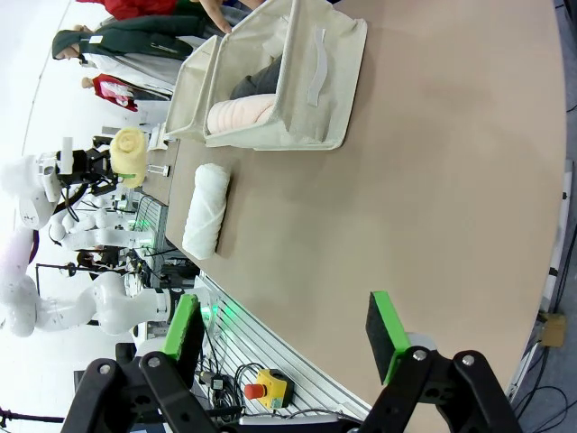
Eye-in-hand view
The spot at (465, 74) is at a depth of 30.1 cm.
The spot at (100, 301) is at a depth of 86.2 cm.
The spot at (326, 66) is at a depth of 42.0 cm.
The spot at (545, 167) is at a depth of 22.8 cm.
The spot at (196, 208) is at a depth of 71.6 cm.
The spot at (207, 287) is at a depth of 114.8 cm.
